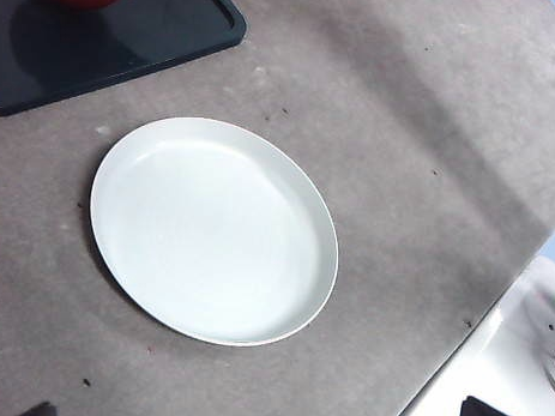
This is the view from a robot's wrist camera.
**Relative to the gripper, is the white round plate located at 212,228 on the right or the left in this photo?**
left

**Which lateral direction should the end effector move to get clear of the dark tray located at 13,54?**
right

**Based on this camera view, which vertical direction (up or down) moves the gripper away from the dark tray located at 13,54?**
down

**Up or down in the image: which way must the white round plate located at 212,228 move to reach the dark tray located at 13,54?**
up

